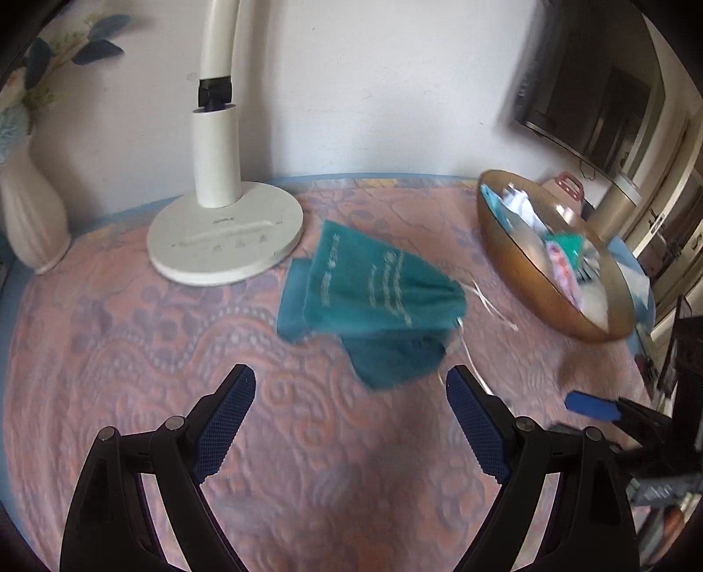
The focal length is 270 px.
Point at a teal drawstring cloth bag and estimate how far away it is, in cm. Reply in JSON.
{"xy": [391, 344], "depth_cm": 19.5}
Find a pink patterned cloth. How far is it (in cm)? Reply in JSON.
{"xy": [340, 475], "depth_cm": 13.7}
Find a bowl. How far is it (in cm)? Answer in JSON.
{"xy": [523, 275], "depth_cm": 19.4}
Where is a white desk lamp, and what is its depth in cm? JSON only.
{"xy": [228, 231], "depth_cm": 21.8}
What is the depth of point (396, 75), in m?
0.256
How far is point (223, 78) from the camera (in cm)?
16.0
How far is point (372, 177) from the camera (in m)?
0.361
